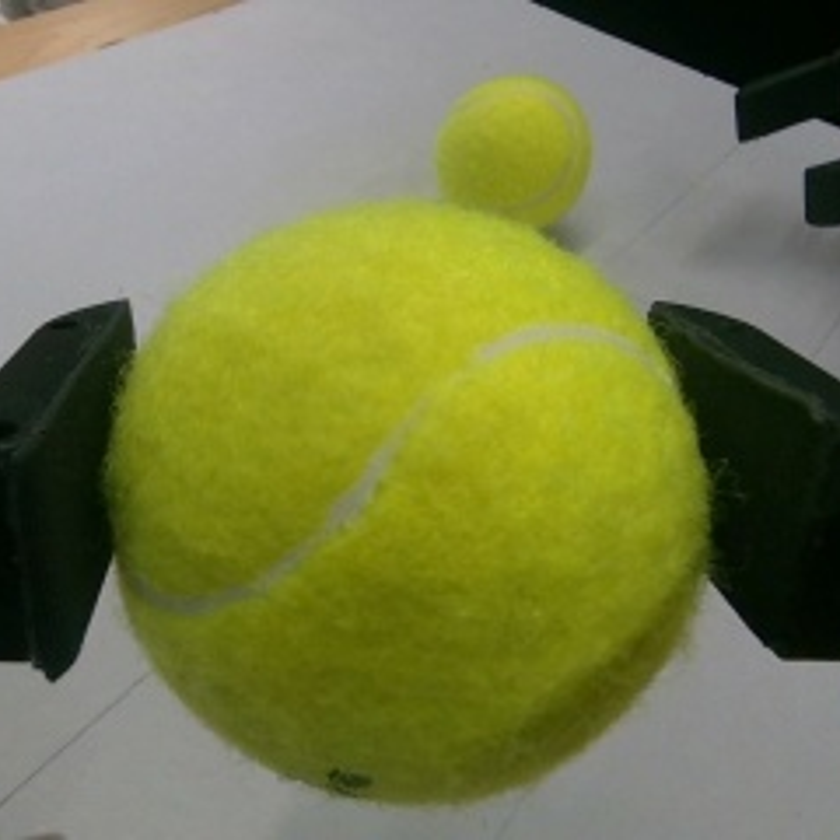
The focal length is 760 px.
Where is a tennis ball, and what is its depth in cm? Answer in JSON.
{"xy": [407, 502], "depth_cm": 6.9}
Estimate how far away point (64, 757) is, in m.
0.184
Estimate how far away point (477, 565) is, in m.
0.069
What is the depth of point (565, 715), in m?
0.076
